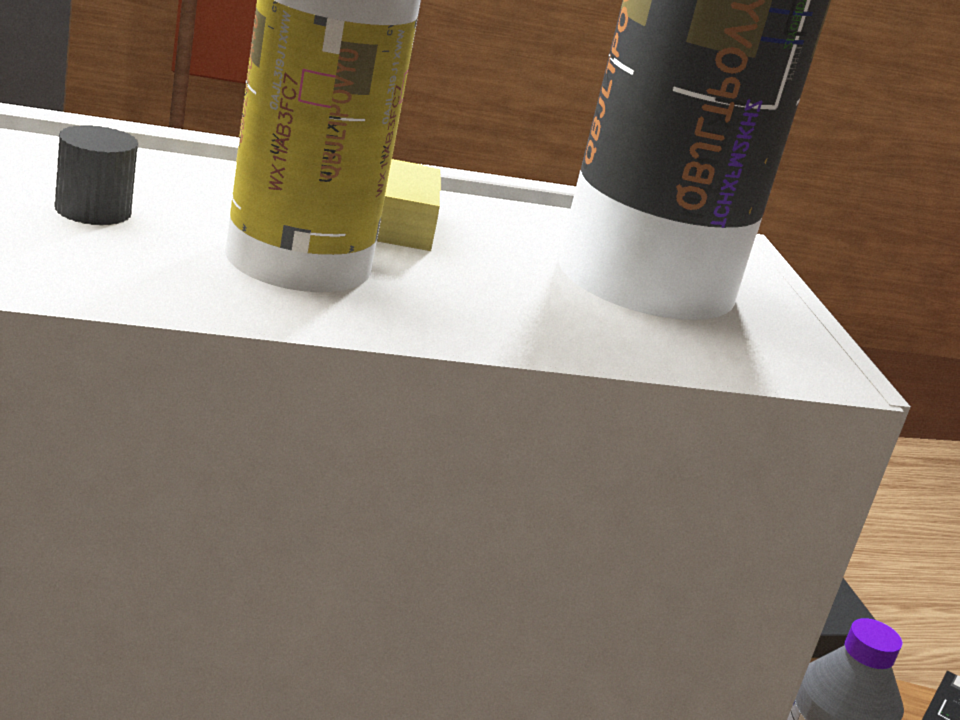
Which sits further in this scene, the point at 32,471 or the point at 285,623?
the point at 285,623

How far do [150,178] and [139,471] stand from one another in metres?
0.146

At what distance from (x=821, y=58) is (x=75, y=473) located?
3170 millimetres

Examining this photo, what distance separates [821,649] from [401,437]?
62.7 cm

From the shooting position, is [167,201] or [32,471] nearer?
[32,471]

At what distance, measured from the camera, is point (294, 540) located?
0.489m

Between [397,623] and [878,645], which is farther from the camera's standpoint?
[878,645]

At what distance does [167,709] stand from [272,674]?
4.2cm

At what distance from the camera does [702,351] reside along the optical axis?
514 millimetres

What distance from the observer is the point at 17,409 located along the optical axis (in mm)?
448

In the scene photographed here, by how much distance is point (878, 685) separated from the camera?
30.92 inches

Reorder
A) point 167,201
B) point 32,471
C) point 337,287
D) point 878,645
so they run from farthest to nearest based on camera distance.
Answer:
point 878,645 → point 167,201 → point 337,287 → point 32,471

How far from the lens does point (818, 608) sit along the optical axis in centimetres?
54.2

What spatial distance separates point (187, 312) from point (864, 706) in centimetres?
50.7

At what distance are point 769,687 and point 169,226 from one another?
12.00 inches

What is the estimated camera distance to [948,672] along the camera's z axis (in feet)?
2.904

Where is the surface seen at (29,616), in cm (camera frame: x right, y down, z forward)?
(-16.2, 9.2, 48.7)

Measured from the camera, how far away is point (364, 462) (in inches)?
18.80

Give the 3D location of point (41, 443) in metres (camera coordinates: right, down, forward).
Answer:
(-0.147, 0.028, 0.455)

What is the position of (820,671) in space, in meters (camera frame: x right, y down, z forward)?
(0.202, 0.185, 0.803)

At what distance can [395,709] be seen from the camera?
53.4cm

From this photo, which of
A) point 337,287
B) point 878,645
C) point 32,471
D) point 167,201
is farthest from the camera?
point 878,645

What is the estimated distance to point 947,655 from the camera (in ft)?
3.429
